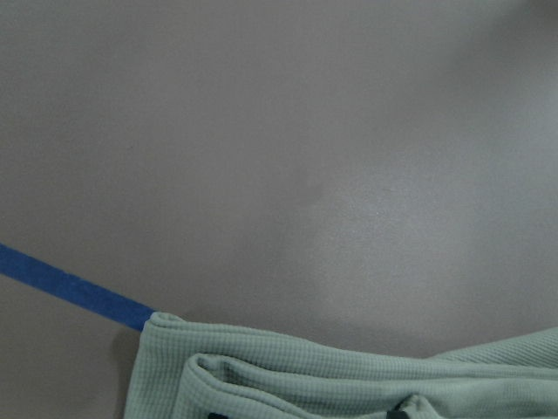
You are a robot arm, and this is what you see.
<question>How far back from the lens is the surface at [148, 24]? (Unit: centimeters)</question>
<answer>21.1</answer>
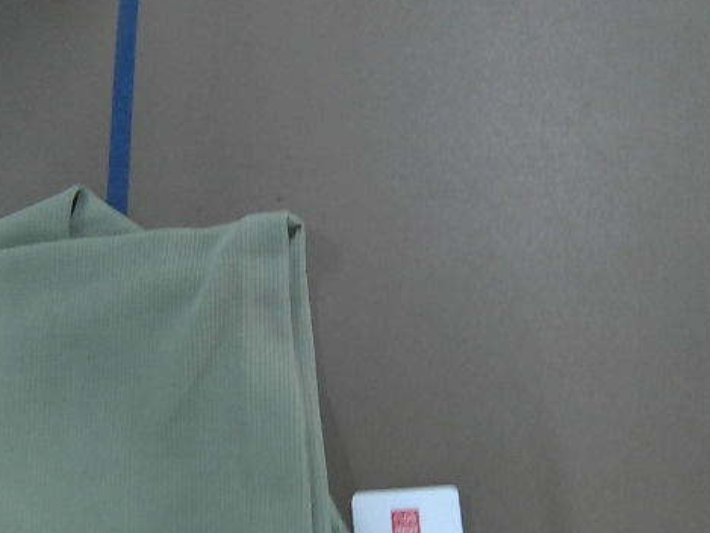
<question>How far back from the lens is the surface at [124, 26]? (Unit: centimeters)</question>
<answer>34.6</answer>
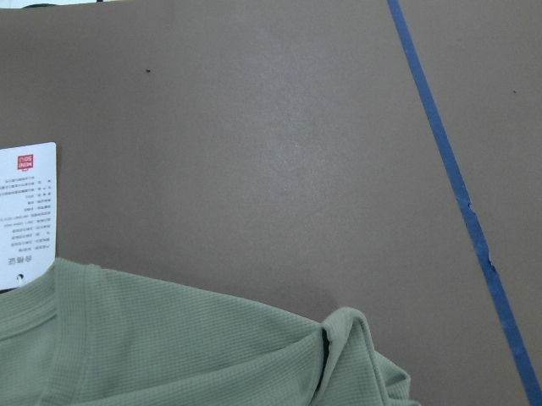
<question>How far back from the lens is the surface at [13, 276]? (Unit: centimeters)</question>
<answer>24.3</answer>
